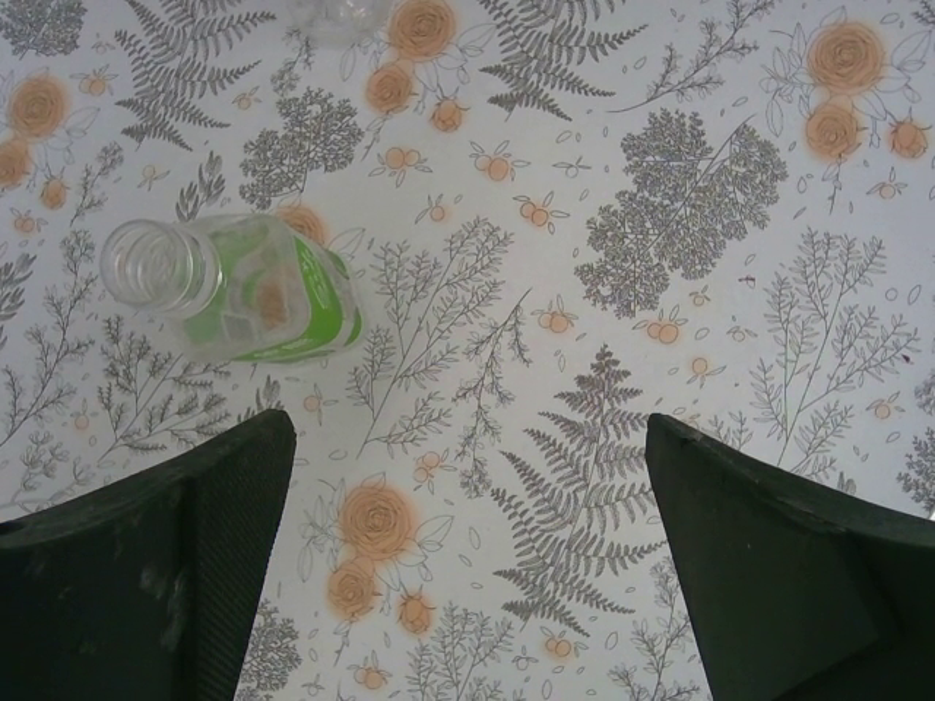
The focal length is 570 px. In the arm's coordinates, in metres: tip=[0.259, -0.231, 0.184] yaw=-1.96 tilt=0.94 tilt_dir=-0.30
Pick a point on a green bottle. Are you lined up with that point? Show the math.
Green bottle: pixel (244, 291)
Where the gripper would land if lowered vertically: (507, 404)
Error right in the picture ≈ -0.090 m
Error up in the picture ≈ 0.045 m
Picture right, in the arm's axes = (cos(yaw), sin(yaw)) = (cos(-1.96), sin(-1.96)) = (-0.379, -0.925)
Picture up, in the arm's axes = (-sin(yaw), cos(yaw)) = (0.925, -0.379)
Move = error right × picture right + error up × picture up = -0.090 × (-0.379, -0.925) + 0.045 × (0.925, -0.379) = (0.076, 0.066) m
Target = tip + move = (0.259, -0.231) + (0.076, 0.066) = (0.335, -0.165) m
Distance to move = √(0.076² + 0.066²) = 0.101 m
Lined up (within 0.02 m)? 0.101 ≥ 0.02, so no
